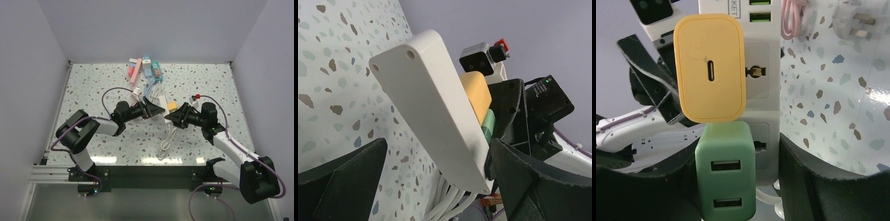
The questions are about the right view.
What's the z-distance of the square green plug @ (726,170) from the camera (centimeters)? approx. 8.2cm
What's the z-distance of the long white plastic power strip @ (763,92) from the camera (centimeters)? approx. 10.6cm
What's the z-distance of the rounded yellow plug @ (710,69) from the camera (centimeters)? approx. 7.9cm
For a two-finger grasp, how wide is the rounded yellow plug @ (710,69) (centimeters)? approx. 2.9cm
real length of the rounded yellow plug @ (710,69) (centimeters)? approx. 4.6cm
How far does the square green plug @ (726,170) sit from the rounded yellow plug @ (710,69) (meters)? approx. 0.046m
